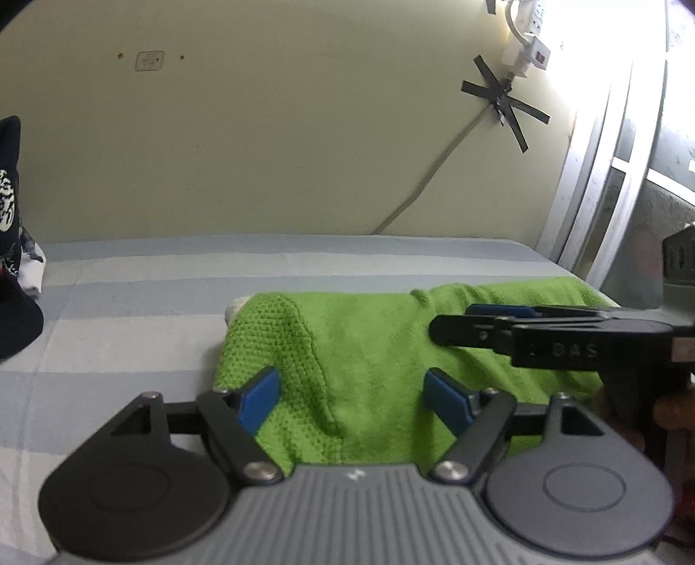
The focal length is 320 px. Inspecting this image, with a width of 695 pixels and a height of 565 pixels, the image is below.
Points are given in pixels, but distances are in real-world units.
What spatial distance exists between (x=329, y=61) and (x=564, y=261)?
63.1 cm

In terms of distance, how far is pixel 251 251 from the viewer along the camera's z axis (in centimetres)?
34.4

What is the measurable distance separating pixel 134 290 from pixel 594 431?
306 mm

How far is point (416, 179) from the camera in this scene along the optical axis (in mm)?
456

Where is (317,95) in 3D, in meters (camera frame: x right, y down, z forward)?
(-0.045, -0.238, 0.335)

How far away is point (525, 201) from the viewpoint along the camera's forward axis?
57.6 centimetres

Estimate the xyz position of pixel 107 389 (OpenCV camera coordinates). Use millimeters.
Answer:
(-144, 54, 143)

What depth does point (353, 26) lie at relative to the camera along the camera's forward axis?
0.968ft

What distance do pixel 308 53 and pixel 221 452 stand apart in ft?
1.296

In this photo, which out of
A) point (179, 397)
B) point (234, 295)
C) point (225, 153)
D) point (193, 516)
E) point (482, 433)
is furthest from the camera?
point (225, 153)

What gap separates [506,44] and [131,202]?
1.917 feet

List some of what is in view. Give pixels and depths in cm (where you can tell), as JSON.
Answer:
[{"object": "taped cable", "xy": [499, 98]}, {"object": "bright green knitted cloth", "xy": [369, 348]}, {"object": "striped blue-grey bed sheet", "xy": [130, 304], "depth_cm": 21.6}]

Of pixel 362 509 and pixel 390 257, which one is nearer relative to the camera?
pixel 362 509

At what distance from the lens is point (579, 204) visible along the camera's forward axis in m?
0.581

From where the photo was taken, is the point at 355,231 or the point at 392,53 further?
the point at 355,231

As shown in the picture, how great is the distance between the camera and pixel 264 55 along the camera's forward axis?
281 millimetres

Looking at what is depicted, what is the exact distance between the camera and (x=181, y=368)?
6.90 inches

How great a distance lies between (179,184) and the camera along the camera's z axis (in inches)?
12.71
